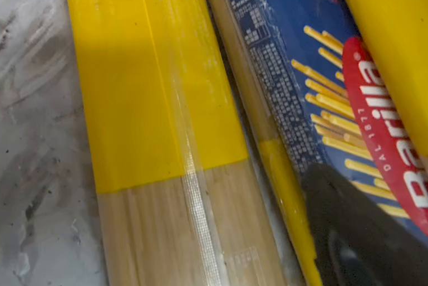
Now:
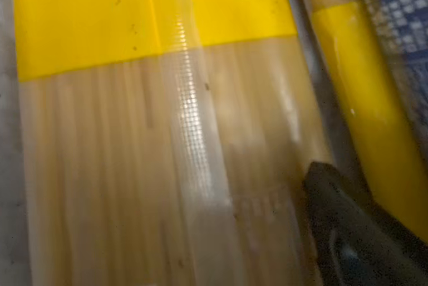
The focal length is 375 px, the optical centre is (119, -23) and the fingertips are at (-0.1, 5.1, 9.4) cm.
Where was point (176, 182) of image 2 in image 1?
[197, 248]
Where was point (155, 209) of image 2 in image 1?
[187, 264]
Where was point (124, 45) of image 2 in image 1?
[163, 171]
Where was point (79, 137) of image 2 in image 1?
[142, 225]
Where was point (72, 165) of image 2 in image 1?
[139, 242]
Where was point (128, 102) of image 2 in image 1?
[168, 203]
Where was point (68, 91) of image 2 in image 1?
[133, 198]
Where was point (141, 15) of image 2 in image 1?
[171, 153]
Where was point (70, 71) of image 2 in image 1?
[134, 186]
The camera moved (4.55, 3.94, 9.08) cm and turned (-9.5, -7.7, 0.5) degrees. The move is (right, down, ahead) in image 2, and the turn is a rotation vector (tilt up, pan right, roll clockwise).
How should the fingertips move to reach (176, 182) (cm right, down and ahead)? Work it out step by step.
Same point in image 1: (197, 248)
Lens distortion: small
With the camera's turn undone = (197, 248) rotated by (9.5, 7.7, -0.5) degrees = (243, 169)
Shift in x = 243 − 176 = 67 px
Pixels from centre = 243 − 119 = 124 px
Depth = (focal length × move right − pixels from centre × move ahead) / shift = (375 × 4.55 − 124 × 9.08) / 67 = (1706.25 − 1125.92) / 67 = 580.33 / 67 = 8.7 cm
Right of the camera ≈ 1.3 cm
Down from the camera ≈ 4.4 cm
From the fingertips = (right, down, depth) − fingertips = (1.3, 4.4, 8.7) − (-0.1, 5.1, 9.4) = (1.4, -0.7, -0.7) cm
Between the fingers? yes
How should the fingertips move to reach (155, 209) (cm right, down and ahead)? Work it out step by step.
Same point in image 1: (187, 264)
Lens distortion: small
With the camera's turn undone = (187, 264) rotated by (9.5, 7.7, -0.5) degrees = (233, 182)
Shift in x = 233 − 155 = 78 px
Pixels from centre = 233 − 119 = 114 px
Depth = (focal length × move right − pixels from centre × move ahead) / shift = (375 × 4.55 − 114 × 9.08) / 78 = (1706.25 − 1035.12) / 78 = 671.13 / 78 = 8.6 cm
Right of the camera ≈ 0.8 cm
Down from the camera ≈ 5.0 cm
From the fingertips = (right, down, depth) − fingertips = (0.8, 5.0, 8.6) − (-0.1, 5.1, 9.4) = (0.9, -0.1, -0.8) cm
Between the fingers? yes
